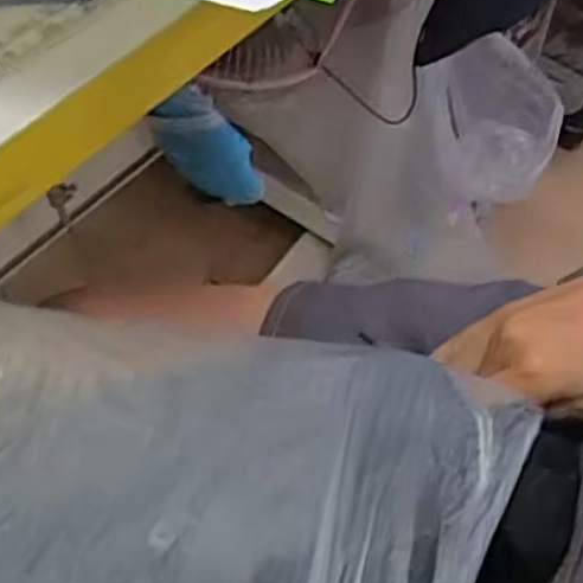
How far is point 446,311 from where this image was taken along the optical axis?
0.460 m

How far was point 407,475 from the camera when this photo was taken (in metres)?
0.323

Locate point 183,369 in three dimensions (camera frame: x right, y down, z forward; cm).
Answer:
(-4.2, 3.0, 33.6)

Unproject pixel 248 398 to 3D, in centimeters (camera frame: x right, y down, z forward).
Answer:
(-1.6, 4.1, 32.9)

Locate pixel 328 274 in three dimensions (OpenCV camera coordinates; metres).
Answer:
(0.049, -0.023, 1.089)

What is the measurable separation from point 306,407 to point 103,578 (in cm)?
9.6

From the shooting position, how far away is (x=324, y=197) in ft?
3.403

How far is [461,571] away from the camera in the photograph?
1.007 feet

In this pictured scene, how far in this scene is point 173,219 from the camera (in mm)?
1099

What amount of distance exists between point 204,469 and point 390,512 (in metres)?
0.069

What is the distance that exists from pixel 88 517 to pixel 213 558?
44 mm

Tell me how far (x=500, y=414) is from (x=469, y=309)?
0.119 metres

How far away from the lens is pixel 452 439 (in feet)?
1.115

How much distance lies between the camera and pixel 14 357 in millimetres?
331

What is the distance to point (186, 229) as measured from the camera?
110.9cm

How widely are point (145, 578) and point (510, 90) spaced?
66.6 centimetres

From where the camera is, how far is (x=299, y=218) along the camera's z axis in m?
1.146
